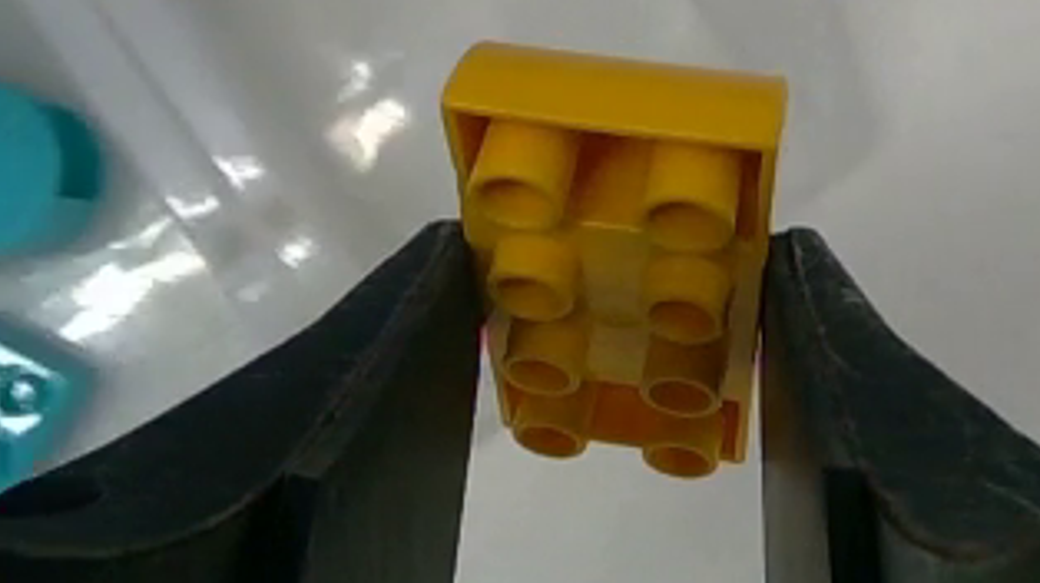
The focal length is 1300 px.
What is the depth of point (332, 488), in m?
0.084
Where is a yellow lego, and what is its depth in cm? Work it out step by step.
Location: (614, 180)
Opposite edges: (470, 246), (760, 280)
Span in the image = √((760 - 470)² + (280 - 246)²) = 292 px
Actual span ≈ 2.9 cm
Distance from the camera = focal length × actual span / span in the image = 1300 × 2.9 / 292 = 12.9 cm
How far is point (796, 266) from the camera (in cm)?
12.8
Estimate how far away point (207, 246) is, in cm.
23.5
